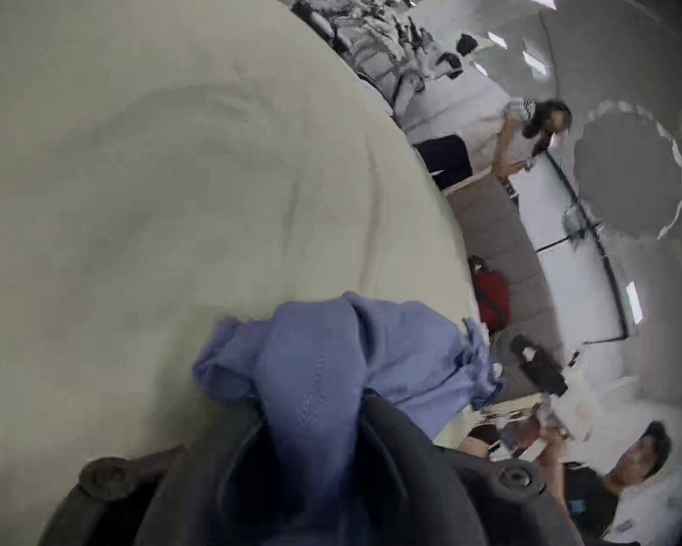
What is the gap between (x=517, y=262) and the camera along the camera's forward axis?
100.4 centimetres

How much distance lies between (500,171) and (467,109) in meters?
2.26

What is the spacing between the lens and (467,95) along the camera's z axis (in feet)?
8.85

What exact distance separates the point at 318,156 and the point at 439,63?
2.55 m

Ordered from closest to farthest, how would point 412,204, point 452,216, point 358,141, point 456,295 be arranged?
point 358,141
point 412,204
point 456,295
point 452,216

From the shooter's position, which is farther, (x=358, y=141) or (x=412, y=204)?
(x=412, y=204)

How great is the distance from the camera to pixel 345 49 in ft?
10.86

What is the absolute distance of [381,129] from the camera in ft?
1.79

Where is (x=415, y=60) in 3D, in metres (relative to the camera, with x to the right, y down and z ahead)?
(0.747, -1.909, 1.729)

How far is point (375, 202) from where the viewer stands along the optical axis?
0.921ft

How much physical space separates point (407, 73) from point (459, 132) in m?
1.26

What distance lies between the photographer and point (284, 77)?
0.22 meters

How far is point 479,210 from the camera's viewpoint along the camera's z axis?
1214 millimetres

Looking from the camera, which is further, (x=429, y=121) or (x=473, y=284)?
(x=429, y=121)

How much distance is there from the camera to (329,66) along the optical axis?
45.3cm

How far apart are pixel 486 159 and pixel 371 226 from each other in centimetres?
147.2

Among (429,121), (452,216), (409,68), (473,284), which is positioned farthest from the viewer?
(429,121)

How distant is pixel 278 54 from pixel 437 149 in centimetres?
137.5

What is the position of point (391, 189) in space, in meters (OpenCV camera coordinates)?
(0.080, -0.127, 0.373)

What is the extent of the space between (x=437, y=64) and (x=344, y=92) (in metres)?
2.24

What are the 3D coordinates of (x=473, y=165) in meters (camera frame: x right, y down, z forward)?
(0.809, -0.629, 1.319)

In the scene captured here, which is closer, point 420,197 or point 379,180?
point 379,180

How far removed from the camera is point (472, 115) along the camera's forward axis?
8.496ft
